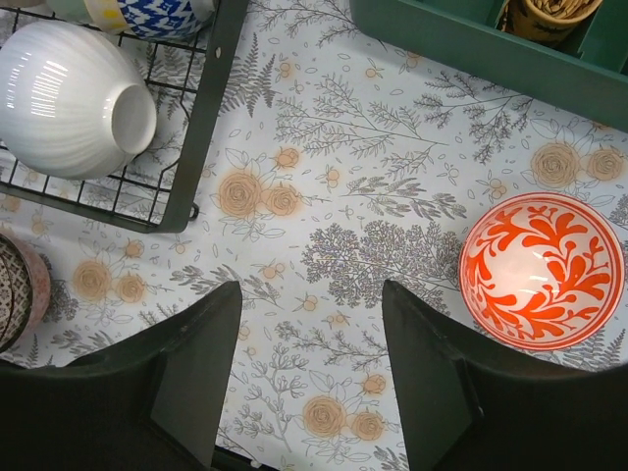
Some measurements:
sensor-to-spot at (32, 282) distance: 324 millimetres
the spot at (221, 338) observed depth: 117 millimetres
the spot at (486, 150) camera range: 334 millimetres
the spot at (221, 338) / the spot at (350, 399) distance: 269 millimetres
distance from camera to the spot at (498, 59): 284 millimetres
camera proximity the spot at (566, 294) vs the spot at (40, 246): The spot at (566, 294)
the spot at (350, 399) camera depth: 352 millimetres
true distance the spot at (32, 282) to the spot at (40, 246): 74 millimetres
